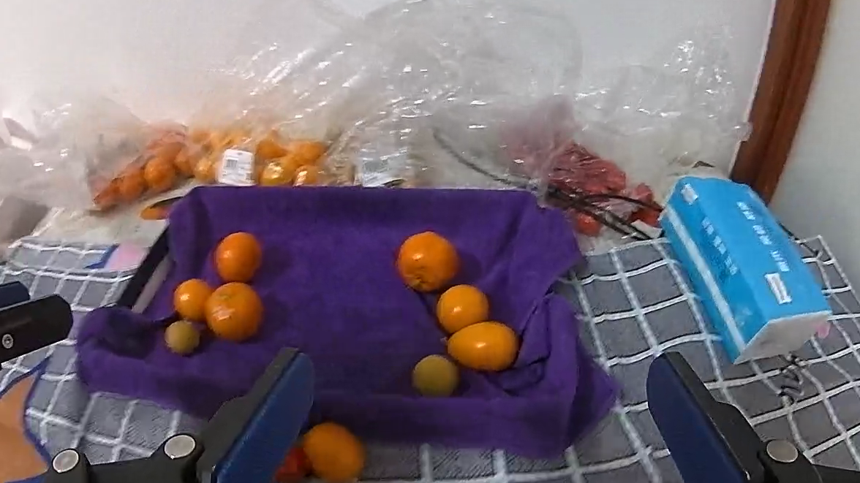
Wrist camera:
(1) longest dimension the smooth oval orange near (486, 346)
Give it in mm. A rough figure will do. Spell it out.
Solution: forty-four millimetres
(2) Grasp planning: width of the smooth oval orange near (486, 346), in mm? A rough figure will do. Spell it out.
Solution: thirty millimetres
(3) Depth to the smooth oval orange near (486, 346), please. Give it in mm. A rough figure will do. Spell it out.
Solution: two hundred sixty-nine millimetres
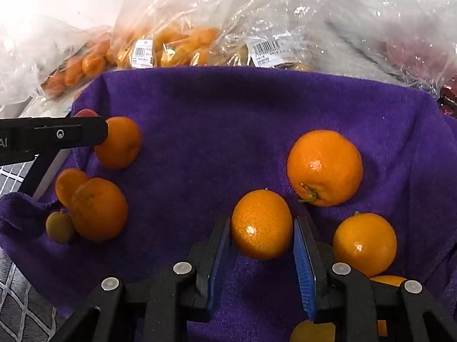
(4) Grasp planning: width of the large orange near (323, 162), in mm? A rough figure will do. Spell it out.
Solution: forty-one millimetres
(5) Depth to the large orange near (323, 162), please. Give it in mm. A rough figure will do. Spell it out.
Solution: one hundred nineteen millimetres
